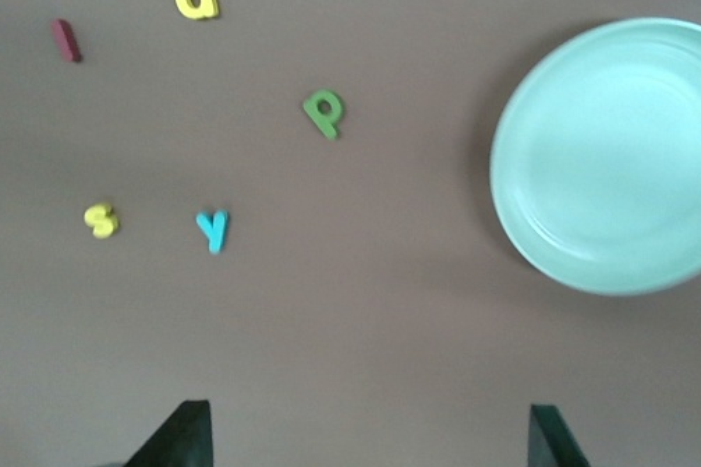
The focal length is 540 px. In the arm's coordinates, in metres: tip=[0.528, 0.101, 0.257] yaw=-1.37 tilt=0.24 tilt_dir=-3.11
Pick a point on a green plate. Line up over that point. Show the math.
Green plate: at (636, 155)
Going straight down, the gripper lands at: (406, 177)
Error right in the image: about 0.169 m
Error up in the image: about 0.019 m
Image right, in the arm's axes = (cos(yaw), sin(yaw)) = (cos(-1.37), sin(-1.37)) = (0.199, -0.980)
Image up, in the arm's axes = (-sin(yaw), cos(yaw)) = (0.980, 0.199)
Move = error right * image right + error up * image up = 0.169 * (0.199, -0.980) + 0.019 * (0.980, 0.199) = (0.052, -0.162) m
New position = tip + move = (0.528, 0.101) + (0.052, -0.162) = (0.580, -0.061) m
Distance to move = sqrt(0.052^2 + (-0.162)^2) = 0.170 m
Lined up before moving (within 0.02 m)? 0.170 >= 0.02, so no
